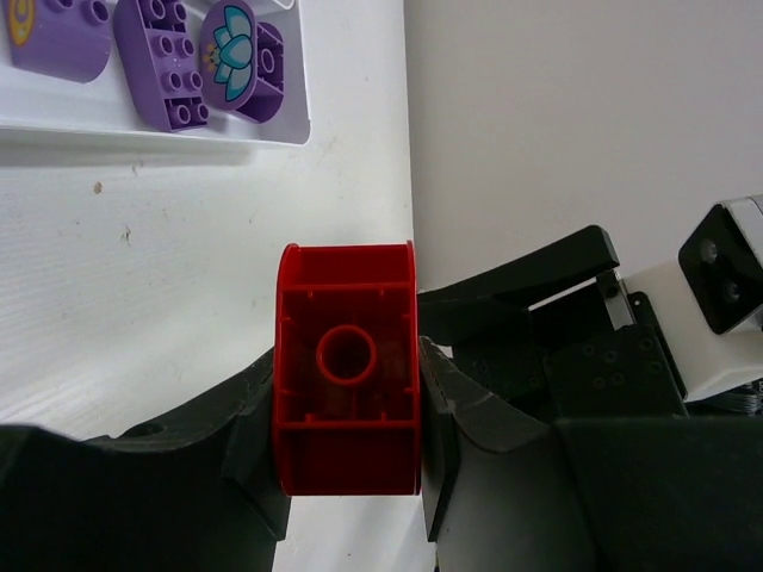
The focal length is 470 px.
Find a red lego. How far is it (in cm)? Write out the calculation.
Position in the image: (346, 386)
Edge pixels: (345, 246), (347, 493)
Size in the image = √((347 − 345)² + (493 − 246)²) = 247 px
True size ≈ 6.1 cm
Depth = focal length × true size / size in the image = 470 × 6.1 / 247 = 11.6 cm
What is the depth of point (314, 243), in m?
0.435
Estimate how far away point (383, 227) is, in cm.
62.2
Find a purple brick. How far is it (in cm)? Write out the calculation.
Position in the image: (157, 50)
Edge pixels: (125, 71), (195, 54)
Size in the image = √((195 − 125)² + (71 − 54)²) = 72 px
True size ≈ 3.5 cm
Depth = focal length × true size / size in the image = 470 × 3.5 / 72 = 22.8 cm
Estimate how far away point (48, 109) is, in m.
0.196
